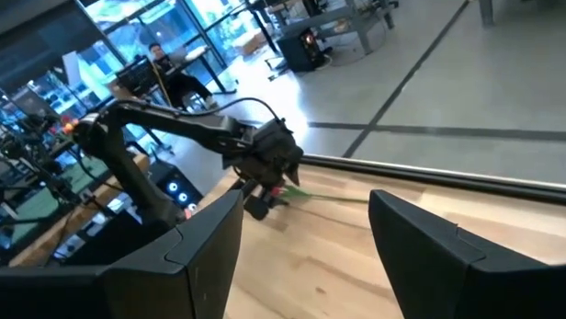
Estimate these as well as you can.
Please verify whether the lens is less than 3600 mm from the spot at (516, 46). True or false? True.
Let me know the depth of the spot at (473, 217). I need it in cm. I'd say 48.6 cm.
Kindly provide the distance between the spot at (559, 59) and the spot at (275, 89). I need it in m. Best guess: 2.784 m.
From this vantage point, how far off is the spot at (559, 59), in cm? It's about 183.0 cm away.
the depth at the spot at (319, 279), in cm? The depth is 54.2 cm.
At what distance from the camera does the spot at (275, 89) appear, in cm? It's about 391.3 cm away.
